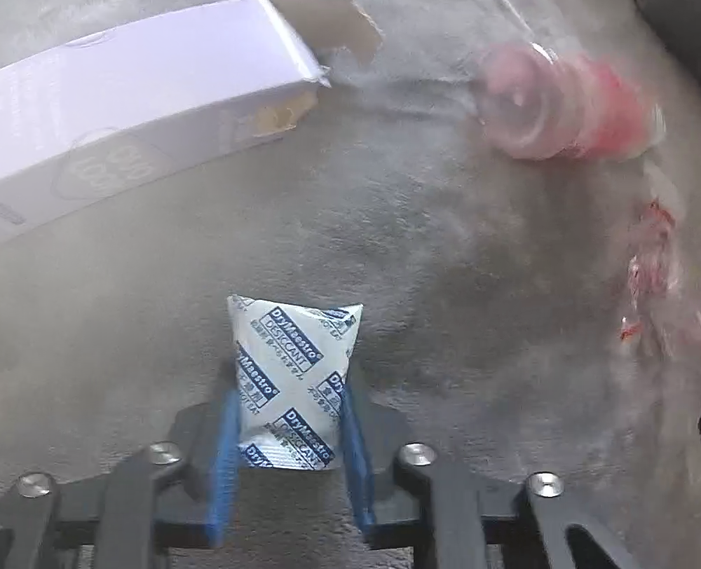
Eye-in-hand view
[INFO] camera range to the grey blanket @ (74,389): 0.095 m.
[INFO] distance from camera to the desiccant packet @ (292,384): 0.104 m.
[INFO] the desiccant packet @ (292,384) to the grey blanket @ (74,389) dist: 0.059 m.
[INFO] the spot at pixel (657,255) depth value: 0.175 m.
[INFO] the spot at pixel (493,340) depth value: 0.135 m.
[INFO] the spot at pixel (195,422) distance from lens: 0.087 m.
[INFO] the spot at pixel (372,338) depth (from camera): 0.123 m.
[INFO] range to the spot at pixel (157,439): 0.100 m.
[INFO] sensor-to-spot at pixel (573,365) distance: 0.145 m.
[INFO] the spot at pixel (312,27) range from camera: 0.112 m.
